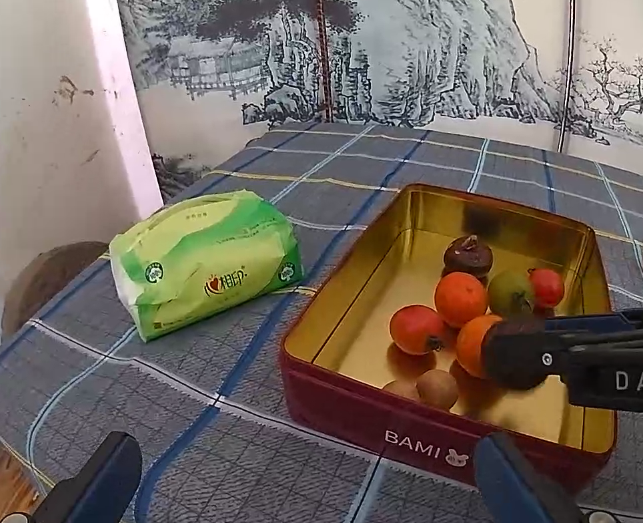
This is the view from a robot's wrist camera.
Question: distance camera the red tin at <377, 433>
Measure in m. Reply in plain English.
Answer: The red tin at <377, 433> appears at a camera distance of 0.188 metres.

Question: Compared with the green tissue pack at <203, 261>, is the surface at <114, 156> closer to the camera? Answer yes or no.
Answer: no

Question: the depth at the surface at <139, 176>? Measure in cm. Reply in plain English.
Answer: The camera sees the surface at <139, 176> at a depth of 106.3 centimetres.

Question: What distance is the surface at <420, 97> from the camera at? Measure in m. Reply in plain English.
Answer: Seen from the camera, the surface at <420, 97> lies at a depth of 0.778 metres.

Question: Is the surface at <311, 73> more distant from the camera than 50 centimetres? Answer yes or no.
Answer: yes

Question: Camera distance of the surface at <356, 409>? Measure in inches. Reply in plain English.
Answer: In this image, the depth of the surface at <356, 409> is roughly 7.3 inches.

